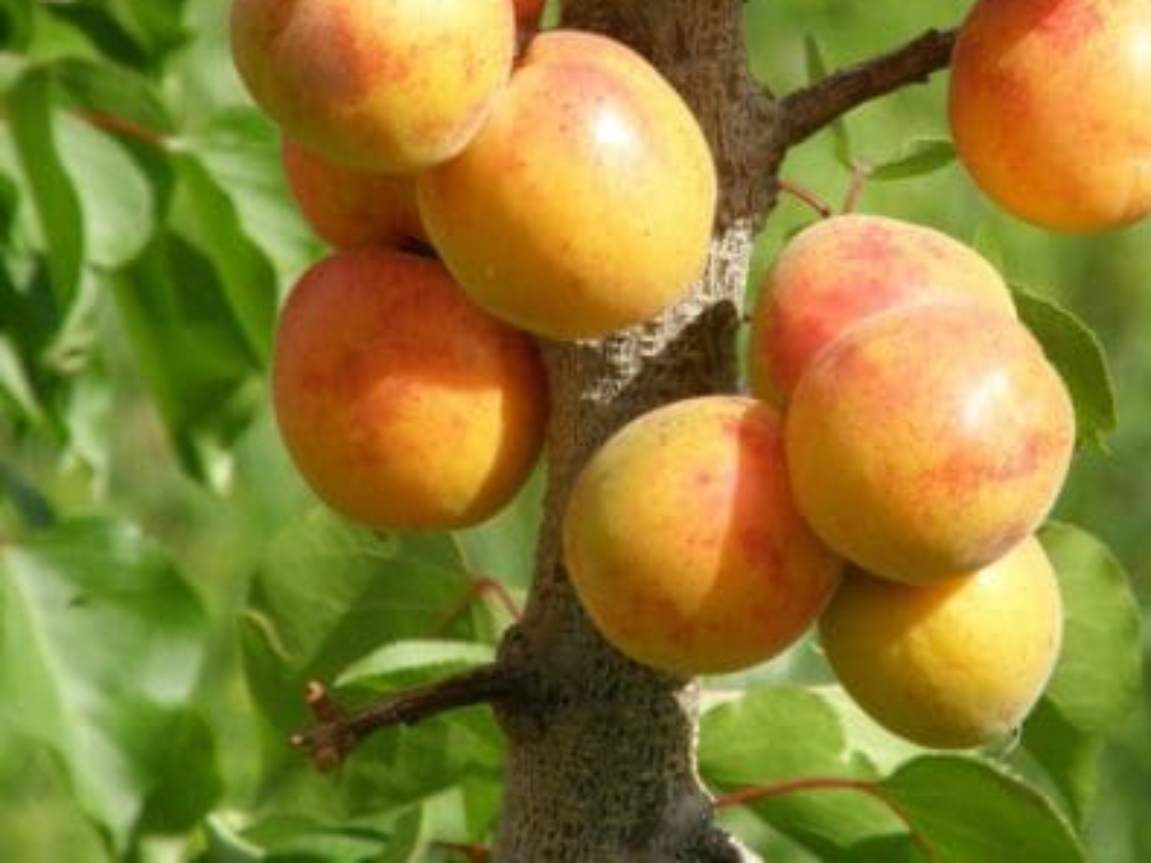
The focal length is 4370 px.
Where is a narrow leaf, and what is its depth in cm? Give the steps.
Location: (1073, 362)
Edges: (1021, 287), (1105, 447)
Span in pixels = √((1105 − 1021)² + (447 − 287)²) = 181 px
Actual span ≈ 3.1 cm
Distance = focal length × actual span / span in pixels = 4370 × 3.1 / 181 = 74.8 cm
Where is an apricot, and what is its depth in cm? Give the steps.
Location: (578, 193)
Edges: (517, 325), (636, 53)
Span in pixels = √((636 − 517)² + (325 − 53)²) = 297 px
Actual span ≈ 4.4 cm
Distance = focal length × actual span / span in pixels = 4370 × 4.4 / 297 = 64.7 cm
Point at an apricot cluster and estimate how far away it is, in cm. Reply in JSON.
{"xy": [450, 182], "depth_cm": 65.2}
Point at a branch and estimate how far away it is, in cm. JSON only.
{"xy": [936, 51], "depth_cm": 71.7}
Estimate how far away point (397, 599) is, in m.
0.812
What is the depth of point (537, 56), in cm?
66.0
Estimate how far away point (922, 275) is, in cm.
67.7
